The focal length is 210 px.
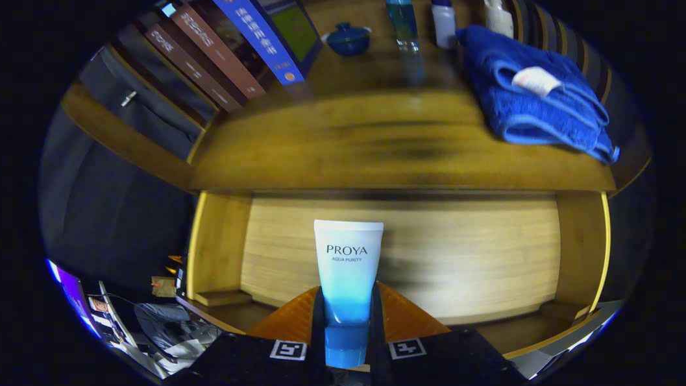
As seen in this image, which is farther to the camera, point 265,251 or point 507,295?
point 265,251

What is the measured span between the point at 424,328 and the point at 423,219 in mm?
200

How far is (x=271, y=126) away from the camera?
0.24 metres

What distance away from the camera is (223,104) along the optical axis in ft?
0.89

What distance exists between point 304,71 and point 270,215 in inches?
10.14

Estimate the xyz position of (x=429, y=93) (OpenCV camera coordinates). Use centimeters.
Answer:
(9.3, -12.7, 19.6)

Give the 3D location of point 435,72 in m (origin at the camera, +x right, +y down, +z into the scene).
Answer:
(0.113, -0.174, 0.207)

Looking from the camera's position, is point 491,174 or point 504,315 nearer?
point 491,174

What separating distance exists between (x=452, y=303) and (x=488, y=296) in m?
0.05

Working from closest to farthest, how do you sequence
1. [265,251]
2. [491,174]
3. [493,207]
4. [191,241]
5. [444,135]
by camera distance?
[491,174], [444,135], [191,241], [493,207], [265,251]

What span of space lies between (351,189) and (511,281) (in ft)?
0.86

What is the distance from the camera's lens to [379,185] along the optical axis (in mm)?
171

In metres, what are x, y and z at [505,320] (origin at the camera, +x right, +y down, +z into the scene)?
(0.225, 0.201, 0.174)

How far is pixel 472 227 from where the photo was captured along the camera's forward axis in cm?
23.4

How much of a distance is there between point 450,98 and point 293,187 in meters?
0.20

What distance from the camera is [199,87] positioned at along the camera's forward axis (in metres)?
0.22

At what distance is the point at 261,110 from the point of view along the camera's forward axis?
26.0 cm

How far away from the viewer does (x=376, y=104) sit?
20.7 centimetres

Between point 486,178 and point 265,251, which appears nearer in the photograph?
point 486,178

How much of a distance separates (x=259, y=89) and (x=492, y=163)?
31.8 cm

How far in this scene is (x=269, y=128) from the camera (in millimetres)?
238

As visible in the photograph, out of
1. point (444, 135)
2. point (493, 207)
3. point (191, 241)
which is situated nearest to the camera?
point (444, 135)

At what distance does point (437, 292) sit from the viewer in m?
0.22
